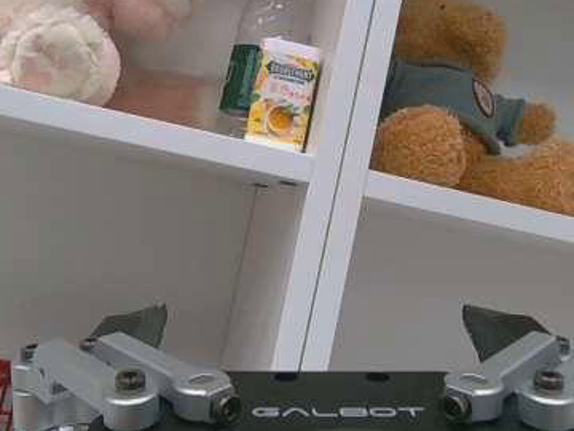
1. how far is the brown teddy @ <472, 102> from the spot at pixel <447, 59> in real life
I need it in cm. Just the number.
5.3
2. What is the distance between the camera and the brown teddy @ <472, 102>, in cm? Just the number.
55.4
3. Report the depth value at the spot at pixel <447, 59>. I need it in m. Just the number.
0.576
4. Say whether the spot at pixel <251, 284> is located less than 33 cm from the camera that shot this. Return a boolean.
False
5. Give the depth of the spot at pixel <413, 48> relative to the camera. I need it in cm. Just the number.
58.4
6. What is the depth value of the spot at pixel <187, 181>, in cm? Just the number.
62.6
